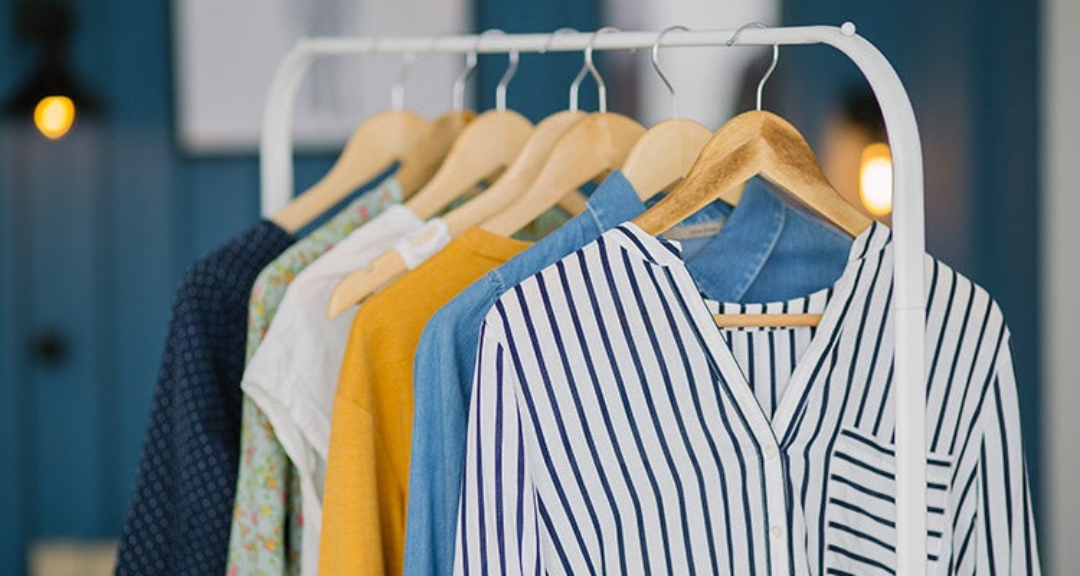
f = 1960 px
In three-dimensional space, how far apart are point <664, 422> and the hanger hook at <661, 72> in centimeters? Tell me briefly. -> Somewhere around 58 cm.
camera to the hanger hook at <661, 72> distance pls
Measure in centimeters. Tell me briefly. -> Around 315 cm.
Estimate depth: point <788, 448>. Measure in centimeters. Answer in a sentence. -> It's roughly 299 cm from the lens.
Is point <606, 458> at less than 200 cm from the camera? True or false? -> false
